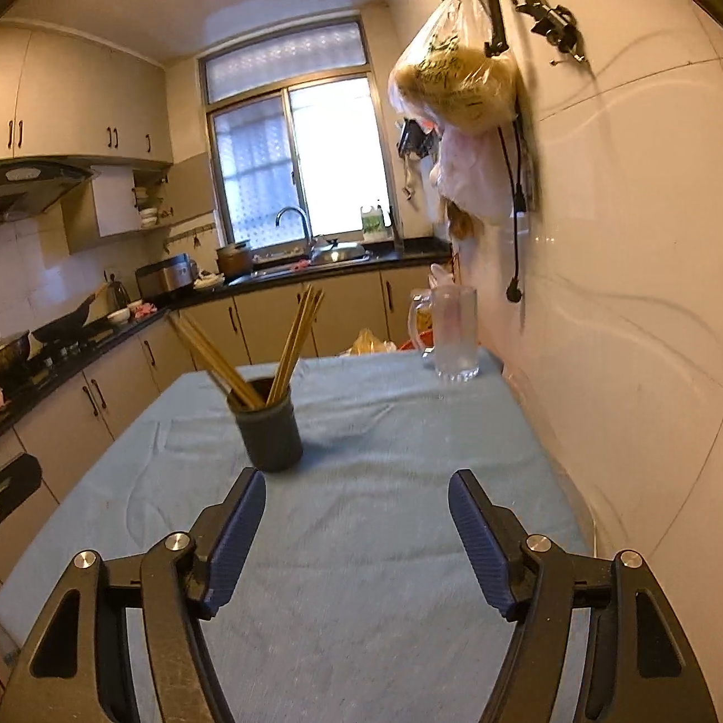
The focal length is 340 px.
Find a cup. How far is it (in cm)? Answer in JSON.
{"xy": [450, 302], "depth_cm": 49.4}
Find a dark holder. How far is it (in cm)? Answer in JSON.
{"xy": [271, 435], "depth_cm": 38.3}
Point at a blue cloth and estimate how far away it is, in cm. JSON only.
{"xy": [357, 613], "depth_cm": 23.1}
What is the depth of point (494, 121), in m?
0.435
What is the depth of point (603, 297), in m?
0.361
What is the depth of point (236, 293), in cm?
153.7
